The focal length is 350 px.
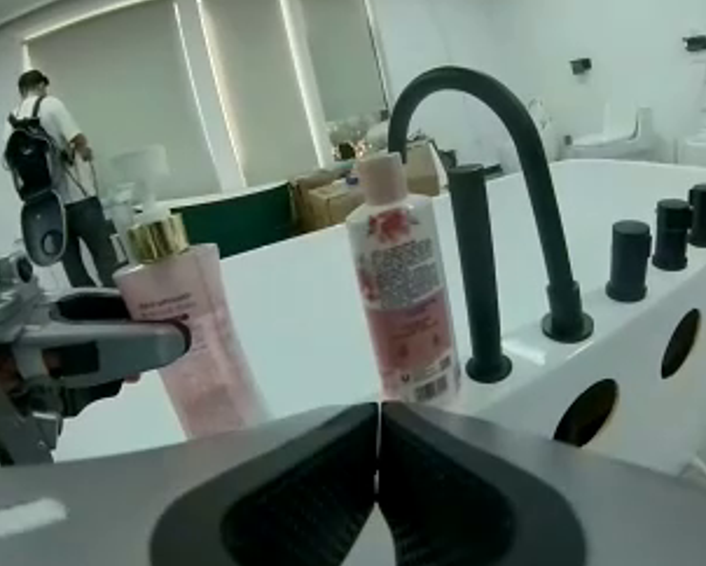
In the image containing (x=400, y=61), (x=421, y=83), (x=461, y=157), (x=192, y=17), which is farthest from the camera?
(x=461, y=157)

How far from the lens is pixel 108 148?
2.77 metres

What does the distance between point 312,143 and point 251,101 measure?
2.288ft

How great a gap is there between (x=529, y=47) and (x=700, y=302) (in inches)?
144.28

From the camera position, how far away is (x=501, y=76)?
323.7 cm

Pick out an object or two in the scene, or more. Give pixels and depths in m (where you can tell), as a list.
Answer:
- bottle (199, 328)
- black arched faucet (548, 206): 0.278 m

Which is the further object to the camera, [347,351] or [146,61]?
[146,61]

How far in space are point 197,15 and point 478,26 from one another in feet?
9.21

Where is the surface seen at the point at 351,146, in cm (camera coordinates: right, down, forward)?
(-2.5, -133.8, 330.1)

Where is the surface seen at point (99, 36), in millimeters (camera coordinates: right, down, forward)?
(-2350, -2110, 2368)

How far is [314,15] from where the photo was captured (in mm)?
2755

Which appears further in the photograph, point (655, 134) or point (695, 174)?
point (655, 134)

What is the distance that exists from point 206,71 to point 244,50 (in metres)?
0.40

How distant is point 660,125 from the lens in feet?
6.44

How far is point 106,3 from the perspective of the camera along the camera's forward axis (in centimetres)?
221.5

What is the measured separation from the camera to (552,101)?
2.88 meters

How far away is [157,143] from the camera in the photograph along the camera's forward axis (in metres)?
2.87

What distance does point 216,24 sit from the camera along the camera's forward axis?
8.598ft
